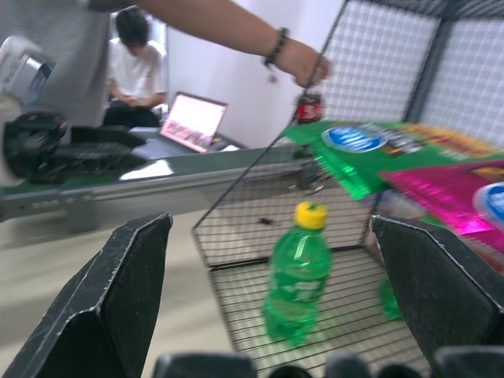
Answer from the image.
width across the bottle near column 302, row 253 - 5.9 cm
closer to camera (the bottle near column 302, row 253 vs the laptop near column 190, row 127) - The bottle
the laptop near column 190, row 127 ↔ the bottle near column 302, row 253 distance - 98.4 cm
